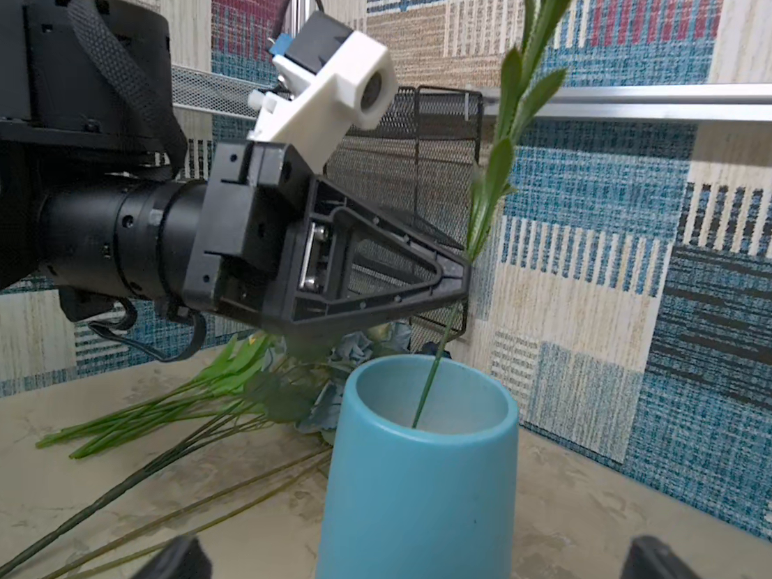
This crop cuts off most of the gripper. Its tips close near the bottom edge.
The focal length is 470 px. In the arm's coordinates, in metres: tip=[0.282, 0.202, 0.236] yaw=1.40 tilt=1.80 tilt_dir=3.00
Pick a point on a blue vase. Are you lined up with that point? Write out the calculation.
Blue vase: at (413, 541)
Going straight down, the gripper lands: below the picture
Gap right in the picture: about 0.005 m
Gap up in the picture: about 0.064 m
Picture right, in the arm's axes = (cos(yaw), sin(yaw)) = (cos(1.40), sin(1.40)) = (0.170, 0.985)
Picture up, in the arm's axes = (-sin(yaw), cos(yaw)) = (-0.985, 0.170)
Move = gap right * picture right + gap up * picture up = 0.005 * (0.170, 0.985) + 0.064 * (-0.985, 0.170) = (-0.062, 0.016) m
Target = tip + move = (0.282, 0.202) + (-0.062, 0.016) = (0.220, 0.218) m
Distance to move = sqrt((-0.062)^2 + 0.016^2) = 0.064 m
Lined up (within 0.02 m)? 0.064 >= 0.02, so no
